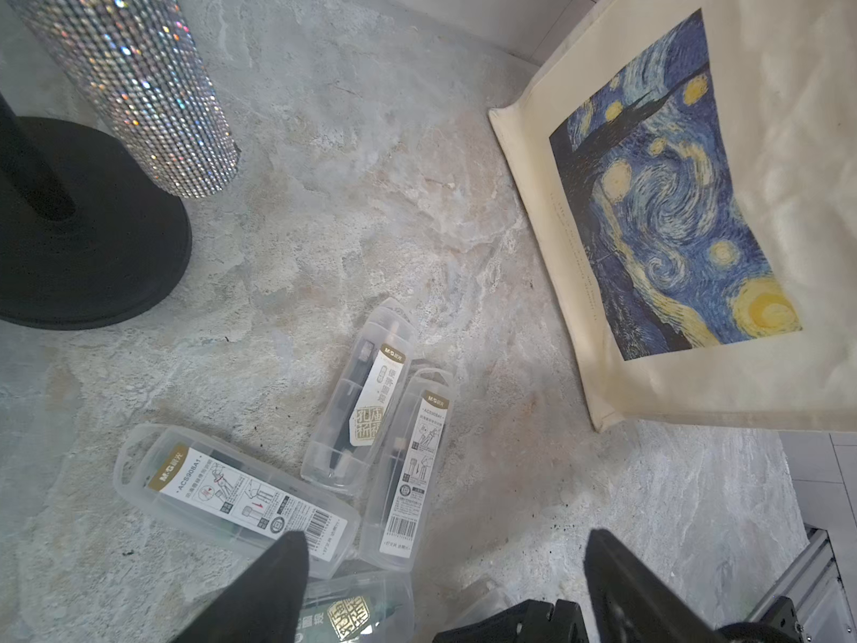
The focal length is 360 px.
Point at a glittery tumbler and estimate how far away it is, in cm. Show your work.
Pixel: (134, 94)
Edges: (97, 110), (191, 35)
Apparent size = √((191 − 97)² + (110 − 35)²) = 120 px
Real size ≈ 3.9 cm
Distance = focal length × real size ÷ apparent size = 360 × 3.9 ÷ 120 = 11.7 cm
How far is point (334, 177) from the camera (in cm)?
29.5
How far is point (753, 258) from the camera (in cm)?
24.7
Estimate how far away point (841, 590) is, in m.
0.594
